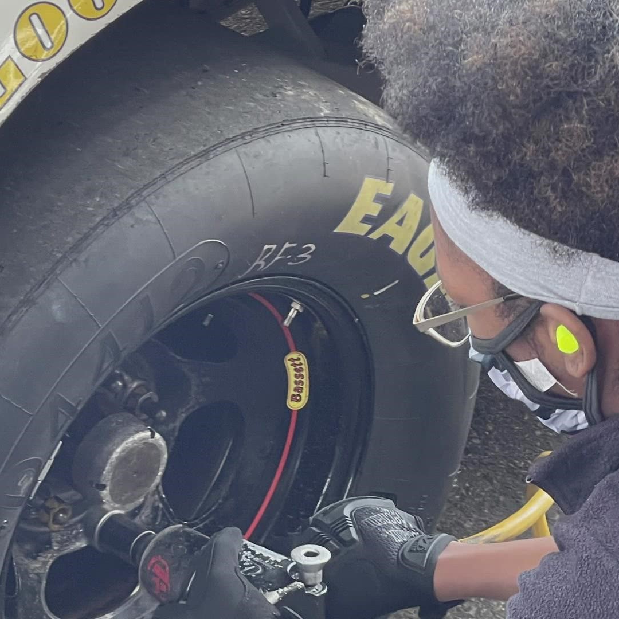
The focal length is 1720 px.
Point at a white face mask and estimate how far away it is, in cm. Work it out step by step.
Location: (540, 383)
Edge pixels: (471, 347), (584, 427)
Size in pixels = √((584 − 471)² + (427 − 347)²) = 138 px
Physical size ≈ 10.0 cm
Depth = focal length × physical size / size in pixels = 1720 × 10.0 / 138 = 124.6 cm
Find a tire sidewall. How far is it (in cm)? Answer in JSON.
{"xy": [139, 295], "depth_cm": 128.8}
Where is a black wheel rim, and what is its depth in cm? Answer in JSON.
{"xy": [207, 443], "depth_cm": 153.4}
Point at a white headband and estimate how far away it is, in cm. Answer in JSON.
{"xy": [580, 267], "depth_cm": 107.8}
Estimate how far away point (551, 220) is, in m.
1.062
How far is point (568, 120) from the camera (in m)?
1.025
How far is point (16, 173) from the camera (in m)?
1.280
